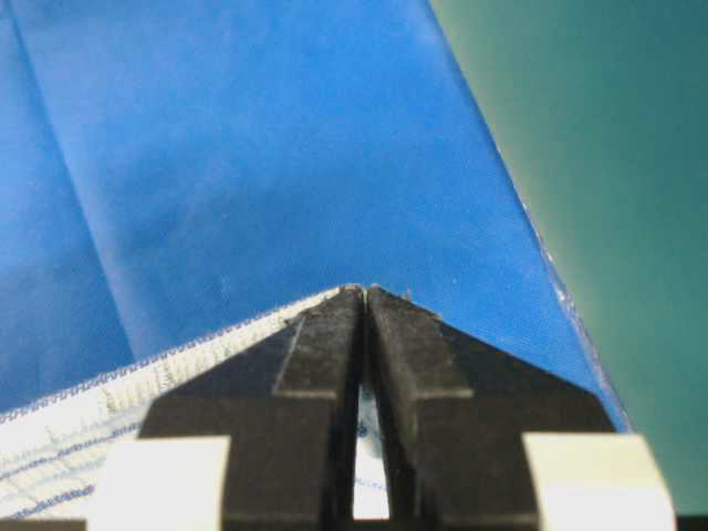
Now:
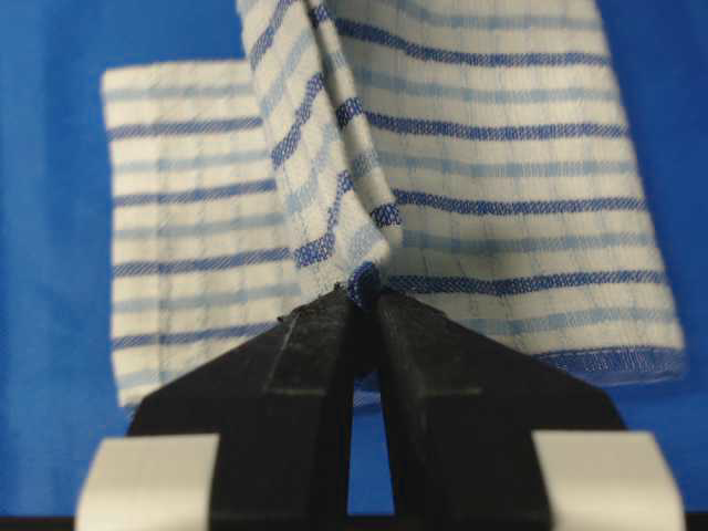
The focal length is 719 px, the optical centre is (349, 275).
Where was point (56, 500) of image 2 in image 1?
out of view
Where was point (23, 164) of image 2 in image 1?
out of view
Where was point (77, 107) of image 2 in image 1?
out of view
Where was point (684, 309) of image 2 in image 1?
out of view
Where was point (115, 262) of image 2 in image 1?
out of view
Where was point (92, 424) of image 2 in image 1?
out of view
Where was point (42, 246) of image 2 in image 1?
out of view
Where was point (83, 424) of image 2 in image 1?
out of view
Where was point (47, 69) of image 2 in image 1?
out of view
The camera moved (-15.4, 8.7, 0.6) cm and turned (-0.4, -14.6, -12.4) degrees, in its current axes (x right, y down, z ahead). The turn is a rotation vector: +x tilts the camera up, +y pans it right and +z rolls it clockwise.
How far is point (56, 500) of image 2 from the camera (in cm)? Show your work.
Same point in image 1: out of view, so can't triangulate
Estimated depth ≈ 23.3 cm
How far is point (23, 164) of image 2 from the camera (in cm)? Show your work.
Same point in image 1: out of view, so can't triangulate
Estimated depth ≈ 26.5 cm
